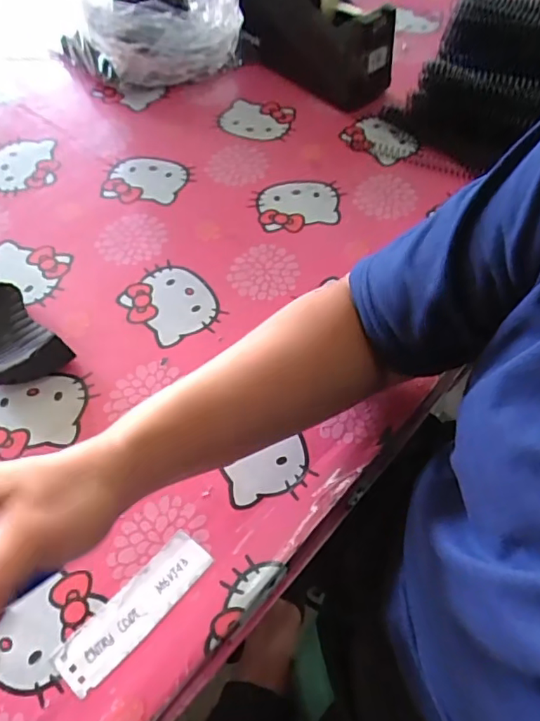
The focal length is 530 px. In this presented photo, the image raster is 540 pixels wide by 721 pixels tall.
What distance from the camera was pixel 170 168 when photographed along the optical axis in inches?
22.05

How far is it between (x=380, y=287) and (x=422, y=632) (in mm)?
214

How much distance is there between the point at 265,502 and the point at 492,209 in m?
0.234

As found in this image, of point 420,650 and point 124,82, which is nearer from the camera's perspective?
point 420,650

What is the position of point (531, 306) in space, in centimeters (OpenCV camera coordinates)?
(12.3, -2.5, 25.3)

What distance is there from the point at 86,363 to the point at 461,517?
298mm

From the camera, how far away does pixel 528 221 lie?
25.2 cm

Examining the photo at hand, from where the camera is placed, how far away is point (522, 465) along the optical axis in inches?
9.28

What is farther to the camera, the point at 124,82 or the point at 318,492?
the point at 124,82

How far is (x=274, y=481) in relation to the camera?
1.254 feet

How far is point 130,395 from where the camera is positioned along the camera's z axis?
414 mm

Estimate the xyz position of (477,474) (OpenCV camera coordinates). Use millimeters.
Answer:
(105, 58, 270)

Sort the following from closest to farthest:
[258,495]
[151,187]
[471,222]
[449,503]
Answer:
[471,222] < [449,503] < [258,495] < [151,187]

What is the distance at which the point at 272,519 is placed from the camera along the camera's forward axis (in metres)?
0.368

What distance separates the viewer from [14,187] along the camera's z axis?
54.3cm

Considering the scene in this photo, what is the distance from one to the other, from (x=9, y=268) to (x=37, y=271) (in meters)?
0.024

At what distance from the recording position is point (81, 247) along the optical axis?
0.494m

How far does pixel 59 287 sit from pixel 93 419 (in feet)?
0.456

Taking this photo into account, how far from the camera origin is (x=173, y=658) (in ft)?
1.040

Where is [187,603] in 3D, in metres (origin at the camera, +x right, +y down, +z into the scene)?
(-0.053, 0.154, 0.334)

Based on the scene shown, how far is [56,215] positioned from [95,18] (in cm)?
23.7

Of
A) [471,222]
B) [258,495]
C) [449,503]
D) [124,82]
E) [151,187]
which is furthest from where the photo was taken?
[124,82]

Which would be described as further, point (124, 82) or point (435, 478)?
point (124, 82)
